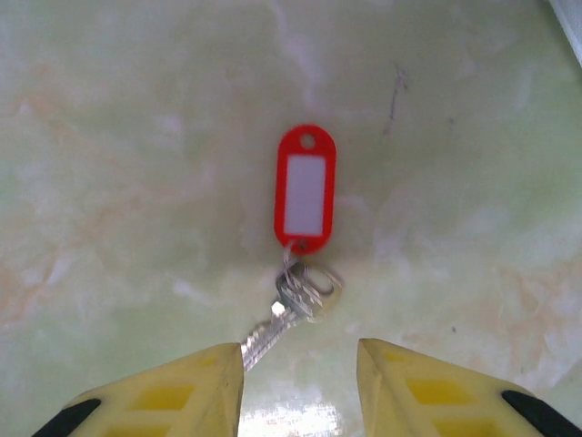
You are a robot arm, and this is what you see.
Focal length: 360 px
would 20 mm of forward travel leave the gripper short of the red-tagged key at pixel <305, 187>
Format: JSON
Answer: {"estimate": true}
